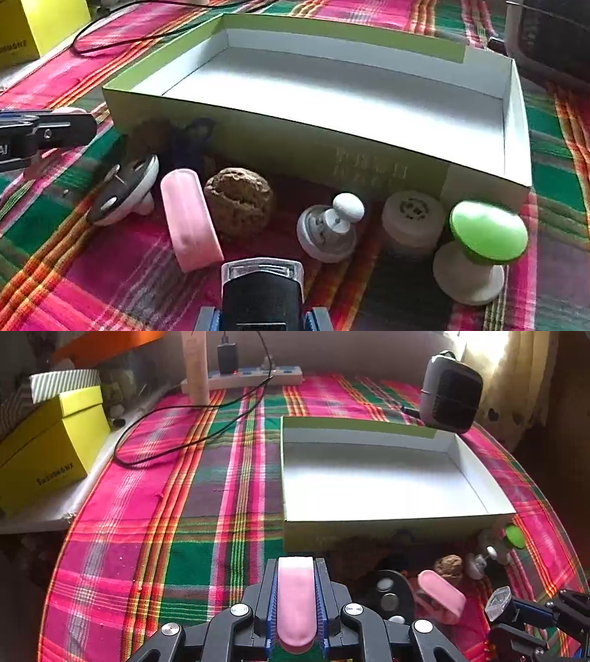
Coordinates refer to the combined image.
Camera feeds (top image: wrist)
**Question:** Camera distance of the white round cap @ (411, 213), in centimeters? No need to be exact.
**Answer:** 15

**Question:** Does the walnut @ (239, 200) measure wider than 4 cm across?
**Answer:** No.

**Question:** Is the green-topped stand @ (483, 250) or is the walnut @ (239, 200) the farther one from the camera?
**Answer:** walnut

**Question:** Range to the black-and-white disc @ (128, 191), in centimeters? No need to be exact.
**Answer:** 17

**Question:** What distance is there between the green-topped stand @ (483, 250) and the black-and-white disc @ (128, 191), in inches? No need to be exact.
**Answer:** 6

